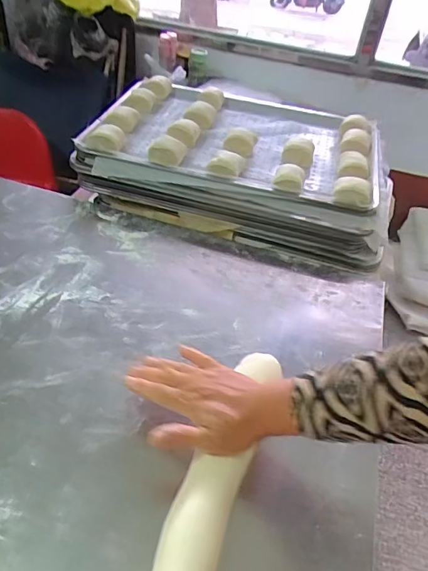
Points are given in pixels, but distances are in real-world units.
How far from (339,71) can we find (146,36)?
2.918ft

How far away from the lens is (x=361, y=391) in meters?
0.387

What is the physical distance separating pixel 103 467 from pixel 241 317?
285 mm

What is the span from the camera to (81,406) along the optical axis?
536 millimetres

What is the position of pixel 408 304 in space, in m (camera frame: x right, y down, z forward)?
(0.760, 0.075, 1.746)

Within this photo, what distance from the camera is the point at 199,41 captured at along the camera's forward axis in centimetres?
212.2

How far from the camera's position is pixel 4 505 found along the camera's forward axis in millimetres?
447

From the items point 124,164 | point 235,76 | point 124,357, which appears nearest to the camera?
point 124,357

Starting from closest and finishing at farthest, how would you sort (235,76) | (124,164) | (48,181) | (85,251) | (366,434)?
(366,434) → (85,251) → (124,164) → (48,181) → (235,76)

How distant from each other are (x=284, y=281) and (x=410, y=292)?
3.934 feet

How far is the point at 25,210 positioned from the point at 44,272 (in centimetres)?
17.7

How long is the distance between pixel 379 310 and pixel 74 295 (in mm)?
475

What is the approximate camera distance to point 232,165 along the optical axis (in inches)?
32.86

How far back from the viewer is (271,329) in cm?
65.5

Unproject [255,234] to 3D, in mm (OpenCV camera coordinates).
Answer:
(79, -96, 845)

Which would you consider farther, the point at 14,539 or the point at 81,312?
the point at 81,312

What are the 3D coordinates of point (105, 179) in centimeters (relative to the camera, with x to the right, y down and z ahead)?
(-21.0, -20.5, 86.7)

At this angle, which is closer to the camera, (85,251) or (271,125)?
(85,251)

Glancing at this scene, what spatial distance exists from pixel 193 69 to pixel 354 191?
1.423 meters

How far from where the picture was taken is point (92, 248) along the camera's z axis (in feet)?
2.467

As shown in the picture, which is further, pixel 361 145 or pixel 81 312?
pixel 361 145

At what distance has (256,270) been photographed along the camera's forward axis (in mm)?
764

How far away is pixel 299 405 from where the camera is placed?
1.367 ft
